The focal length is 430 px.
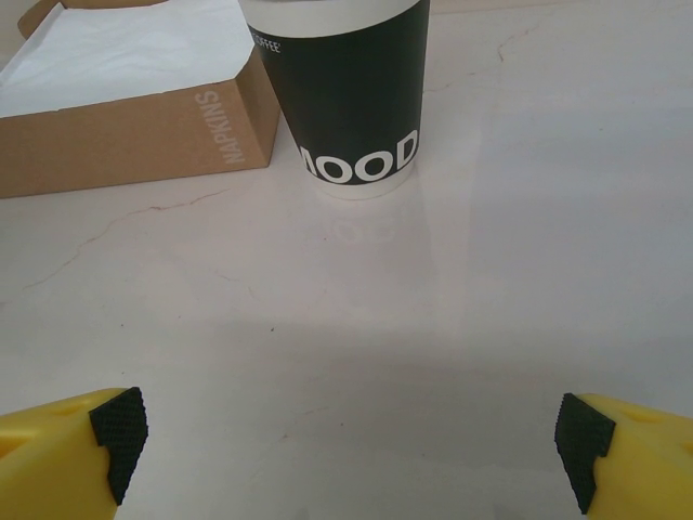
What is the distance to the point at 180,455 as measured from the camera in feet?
0.524

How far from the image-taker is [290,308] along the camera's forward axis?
0.635 feet

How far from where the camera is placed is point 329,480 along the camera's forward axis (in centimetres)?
14.6

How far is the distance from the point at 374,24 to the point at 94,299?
185 mm

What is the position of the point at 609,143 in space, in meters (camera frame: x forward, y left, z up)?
(0.228, -0.143, 0.063)

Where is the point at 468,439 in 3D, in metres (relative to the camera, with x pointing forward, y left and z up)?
(0.148, -0.043, -0.062)

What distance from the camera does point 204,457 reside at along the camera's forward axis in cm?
15.8

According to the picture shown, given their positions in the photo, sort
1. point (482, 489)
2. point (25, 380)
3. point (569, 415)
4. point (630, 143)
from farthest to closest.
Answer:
point (630, 143)
point (25, 380)
point (482, 489)
point (569, 415)

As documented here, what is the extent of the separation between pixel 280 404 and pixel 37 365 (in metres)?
0.122

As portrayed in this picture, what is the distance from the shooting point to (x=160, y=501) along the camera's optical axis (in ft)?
0.494

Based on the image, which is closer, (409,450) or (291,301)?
(409,450)

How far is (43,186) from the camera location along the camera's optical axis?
0.905ft

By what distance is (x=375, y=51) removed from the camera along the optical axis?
163mm

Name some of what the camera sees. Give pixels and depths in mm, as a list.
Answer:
- cardboard napkin box (130,130): 242 mm
- cups (347,98): 178 mm

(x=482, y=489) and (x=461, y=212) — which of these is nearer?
(x=482, y=489)

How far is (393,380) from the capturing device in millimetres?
165

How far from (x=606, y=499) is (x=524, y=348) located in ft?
0.296

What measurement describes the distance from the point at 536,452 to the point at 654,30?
30.7 cm
